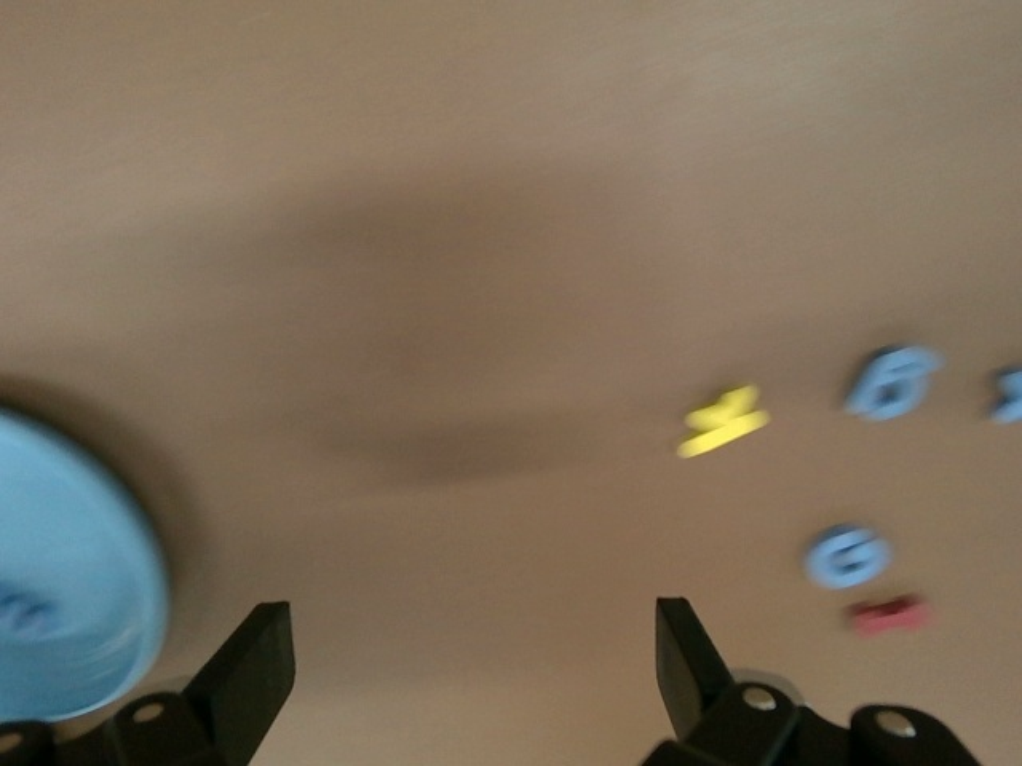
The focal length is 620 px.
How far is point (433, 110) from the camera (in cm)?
24.4
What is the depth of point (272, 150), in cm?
25.2
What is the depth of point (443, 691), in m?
0.36
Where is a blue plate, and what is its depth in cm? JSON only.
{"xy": [83, 573], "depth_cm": 33.2}
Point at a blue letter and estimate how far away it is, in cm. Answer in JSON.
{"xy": [891, 383], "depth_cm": 26.9}
